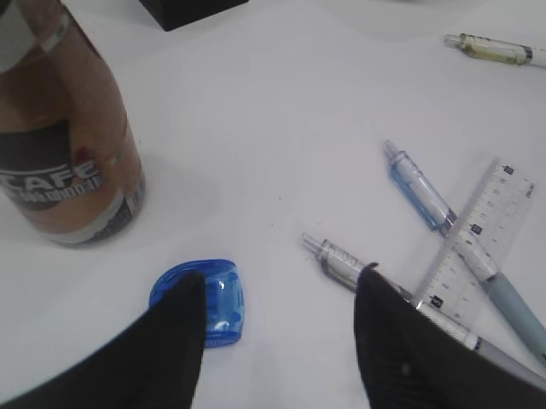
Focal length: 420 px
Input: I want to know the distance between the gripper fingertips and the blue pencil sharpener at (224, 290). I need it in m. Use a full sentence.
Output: The blue pencil sharpener at (224, 290) sits 0.074 m from the gripper's fingertips.
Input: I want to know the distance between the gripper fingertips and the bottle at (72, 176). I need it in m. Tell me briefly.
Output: The bottle at (72, 176) sits 0.094 m from the gripper's fingertips.
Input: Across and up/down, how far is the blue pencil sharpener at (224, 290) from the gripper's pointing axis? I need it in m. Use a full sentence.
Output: The gripper should go 0.025 m to the left and 0.037 m down.
